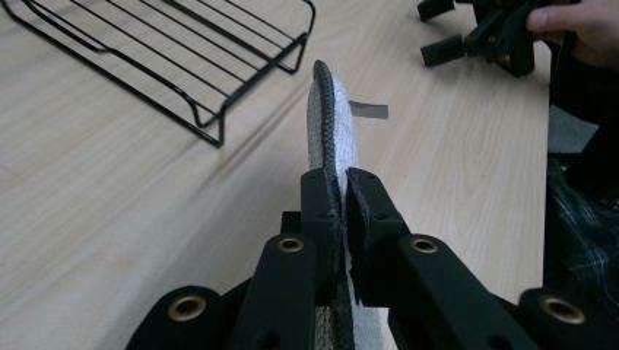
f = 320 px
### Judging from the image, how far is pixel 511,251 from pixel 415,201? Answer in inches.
3.3 inches

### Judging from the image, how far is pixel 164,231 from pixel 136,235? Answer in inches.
0.6 inches

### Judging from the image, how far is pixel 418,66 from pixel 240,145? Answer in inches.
9.0 inches

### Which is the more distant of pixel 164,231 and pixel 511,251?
pixel 511,251

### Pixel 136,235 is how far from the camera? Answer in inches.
7.0 inches

